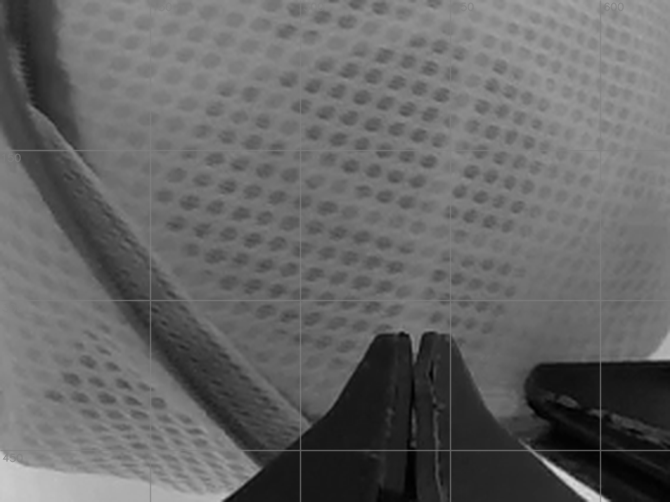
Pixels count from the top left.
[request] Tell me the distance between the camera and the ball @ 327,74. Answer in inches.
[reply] 6.4 in
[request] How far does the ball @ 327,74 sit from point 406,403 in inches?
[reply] 2.8 in
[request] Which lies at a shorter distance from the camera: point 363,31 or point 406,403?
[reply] point 406,403
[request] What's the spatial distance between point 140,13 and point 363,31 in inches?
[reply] 1.5 in
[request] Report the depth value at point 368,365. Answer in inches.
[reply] 5.0 in
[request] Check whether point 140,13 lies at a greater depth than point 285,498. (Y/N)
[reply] Y
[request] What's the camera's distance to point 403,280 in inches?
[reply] 6.7 in
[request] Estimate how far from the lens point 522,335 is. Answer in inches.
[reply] 7.2 in
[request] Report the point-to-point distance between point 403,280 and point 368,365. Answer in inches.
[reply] 1.8 in
